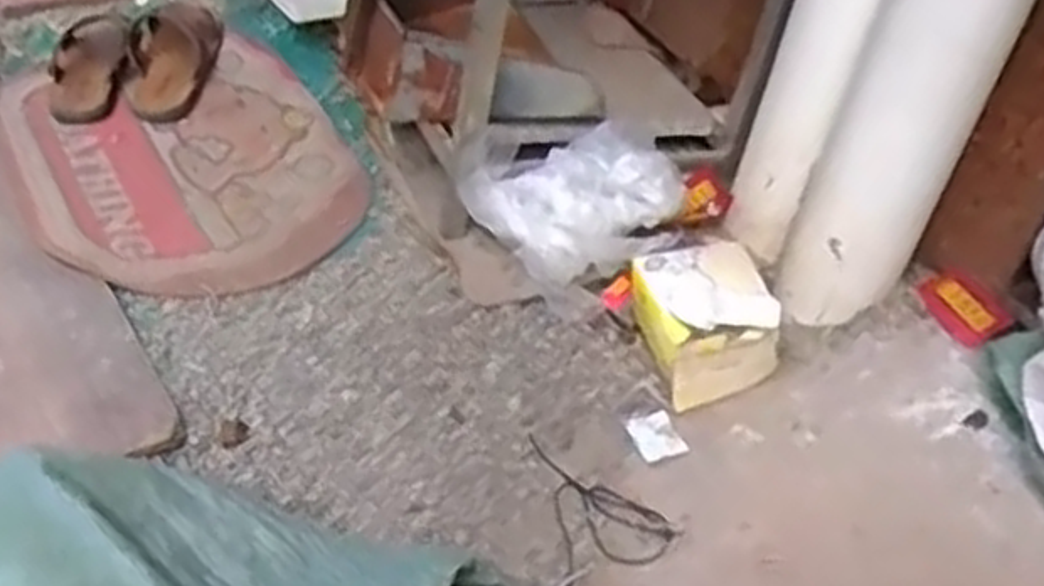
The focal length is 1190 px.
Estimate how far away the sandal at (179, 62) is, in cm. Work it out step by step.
Edge pixels: (173, 2), (173, 121)
Real span: about 15.9 cm
Apparent span = 121 - 2 = 119 px
Depth = focal length * real span / apparent span = 1190 * 15.9 / 119 = 159.0 cm
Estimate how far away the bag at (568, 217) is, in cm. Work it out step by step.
Edge pixels: (457, 191), (684, 191)
Real span: about 24.0 cm
Apparent span = 684 - 457 = 227 px
Depth = focal length * real span / apparent span = 1190 * 24.0 / 227 = 125.8 cm
